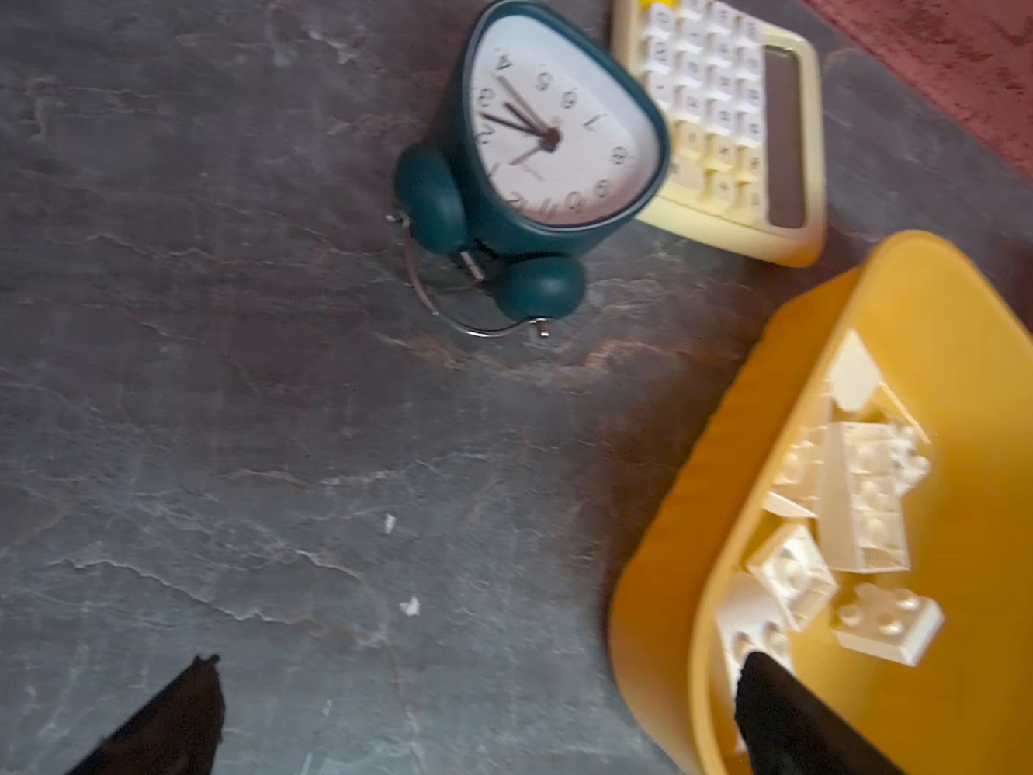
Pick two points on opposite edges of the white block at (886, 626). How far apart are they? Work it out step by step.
Real size ≈ 3.1 cm
Edge pixels: (878, 657), (898, 588)
Size in pixels = √((898 - 878)² + (657 - 588)²) = 72 px
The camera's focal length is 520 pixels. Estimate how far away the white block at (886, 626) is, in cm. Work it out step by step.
Depth = focal length · real size / size in pixels = 520 · 3.1 / 72 = 22.4 cm
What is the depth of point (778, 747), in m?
0.082
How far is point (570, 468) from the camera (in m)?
0.218
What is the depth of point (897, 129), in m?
0.351
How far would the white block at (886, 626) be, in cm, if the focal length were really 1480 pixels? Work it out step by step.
Depth = focal length · real size / size in pixels = 1480 · 3.1 / 72 = 63.7 cm
